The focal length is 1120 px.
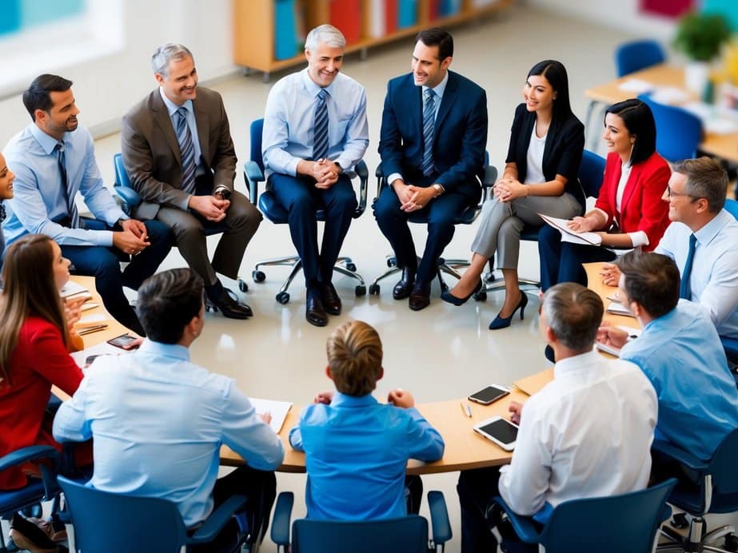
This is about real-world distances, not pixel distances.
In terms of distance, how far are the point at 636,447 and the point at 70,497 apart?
176 cm

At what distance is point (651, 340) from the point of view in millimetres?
3843

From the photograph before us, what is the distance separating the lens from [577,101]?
8799mm

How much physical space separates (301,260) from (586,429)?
8.89 feet

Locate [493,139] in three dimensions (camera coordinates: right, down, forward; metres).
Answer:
(0.88, -0.97, 7.92)

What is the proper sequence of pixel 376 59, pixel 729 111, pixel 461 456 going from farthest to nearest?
pixel 376 59 > pixel 729 111 > pixel 461 456

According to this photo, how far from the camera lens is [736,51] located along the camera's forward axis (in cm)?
763

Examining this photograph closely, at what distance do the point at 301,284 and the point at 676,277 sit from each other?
8.92 ft

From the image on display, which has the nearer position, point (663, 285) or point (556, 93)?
point (663, 285)

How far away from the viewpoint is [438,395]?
5307 millimetres

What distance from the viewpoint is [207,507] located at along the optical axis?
3627 mm

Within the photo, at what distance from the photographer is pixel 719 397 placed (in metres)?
3.88

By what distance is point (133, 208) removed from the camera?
5.58m

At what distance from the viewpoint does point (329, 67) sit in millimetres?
5649

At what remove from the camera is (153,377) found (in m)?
3.44

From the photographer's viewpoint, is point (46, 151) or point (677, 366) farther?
point (46, 151)

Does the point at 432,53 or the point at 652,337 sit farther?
the point at 432,53

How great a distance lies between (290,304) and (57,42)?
9.80 ft

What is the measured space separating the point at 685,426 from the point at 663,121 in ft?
10.9

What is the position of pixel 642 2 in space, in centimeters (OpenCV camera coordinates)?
(252, -253, 1039)

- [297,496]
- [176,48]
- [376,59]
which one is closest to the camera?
[297,496]

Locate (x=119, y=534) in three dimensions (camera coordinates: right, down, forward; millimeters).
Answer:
(-769, 795, 3445)

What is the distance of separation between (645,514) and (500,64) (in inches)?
254
